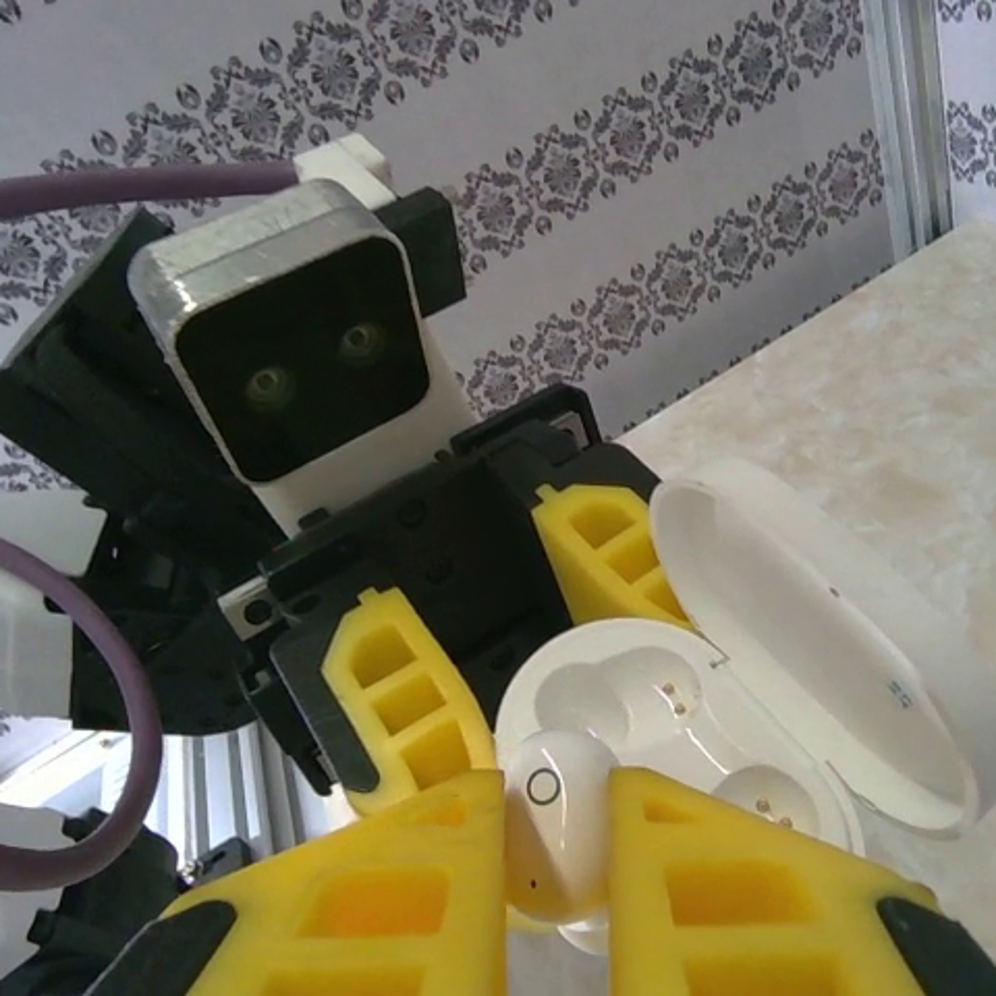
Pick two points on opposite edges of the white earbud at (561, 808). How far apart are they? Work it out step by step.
True span: about 2.0 cm
Opposite edges: (561, 731), (561, 922)
Span in the image = 922 - 731 = 191 px
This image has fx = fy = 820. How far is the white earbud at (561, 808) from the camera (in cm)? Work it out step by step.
Distance = focal length * true span / span in the image = 820 * 2.0 / 191 = 8.6 cm
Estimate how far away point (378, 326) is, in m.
0.142
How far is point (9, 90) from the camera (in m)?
0.476
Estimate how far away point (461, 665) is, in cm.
18.0
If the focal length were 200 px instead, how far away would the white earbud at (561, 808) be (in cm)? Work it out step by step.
Distance = focal length * true span / span in the image = 200 * 2.0 / 191 = 2.1 cm
